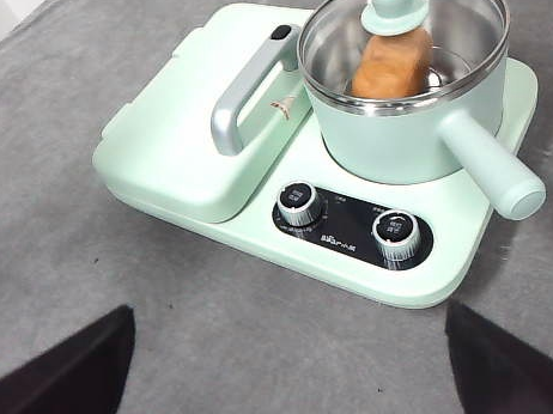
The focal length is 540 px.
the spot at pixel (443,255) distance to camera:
382 millimetres
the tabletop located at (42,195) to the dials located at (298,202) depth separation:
210 millimetres
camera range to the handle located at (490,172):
334 millimetres
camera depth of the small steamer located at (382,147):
395 millimetres
